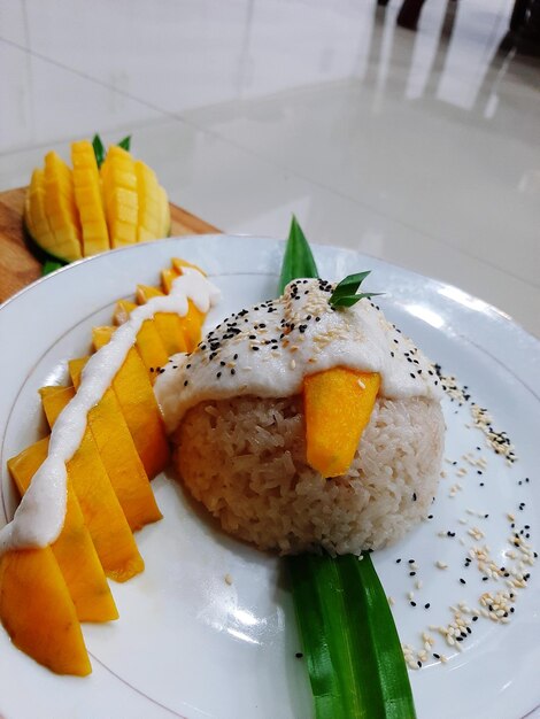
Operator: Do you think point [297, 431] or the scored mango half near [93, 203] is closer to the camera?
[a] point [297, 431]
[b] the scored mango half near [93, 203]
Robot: [a]
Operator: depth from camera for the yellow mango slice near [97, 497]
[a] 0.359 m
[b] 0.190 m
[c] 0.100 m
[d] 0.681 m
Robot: [a]
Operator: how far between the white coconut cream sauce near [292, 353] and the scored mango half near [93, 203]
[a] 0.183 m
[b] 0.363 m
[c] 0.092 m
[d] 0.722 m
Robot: [a]
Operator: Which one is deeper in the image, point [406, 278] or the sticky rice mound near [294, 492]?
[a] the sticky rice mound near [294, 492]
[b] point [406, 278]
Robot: [b]
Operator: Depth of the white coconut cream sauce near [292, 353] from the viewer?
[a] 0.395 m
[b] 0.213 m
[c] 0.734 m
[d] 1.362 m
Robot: [a]
